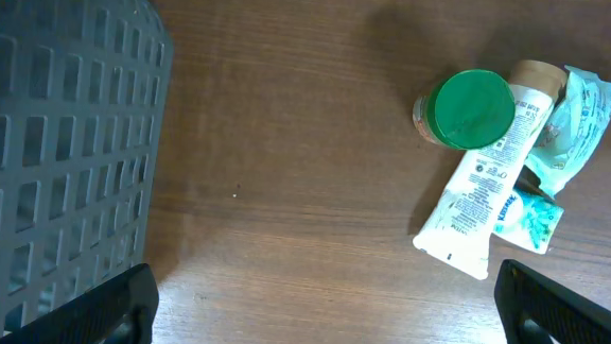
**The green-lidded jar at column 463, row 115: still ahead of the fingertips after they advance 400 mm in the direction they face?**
No.

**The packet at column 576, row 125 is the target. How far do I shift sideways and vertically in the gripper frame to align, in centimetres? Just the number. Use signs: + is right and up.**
[+22.6, -3.7]

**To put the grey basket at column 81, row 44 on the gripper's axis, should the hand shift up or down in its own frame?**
up

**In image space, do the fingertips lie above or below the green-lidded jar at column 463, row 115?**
Below.

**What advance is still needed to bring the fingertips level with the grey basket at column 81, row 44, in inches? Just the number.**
5.5

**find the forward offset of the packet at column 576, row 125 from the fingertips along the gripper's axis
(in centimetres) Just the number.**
22.4

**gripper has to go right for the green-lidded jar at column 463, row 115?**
Yes.

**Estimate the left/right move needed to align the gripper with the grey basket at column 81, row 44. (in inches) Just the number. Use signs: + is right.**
-5.8

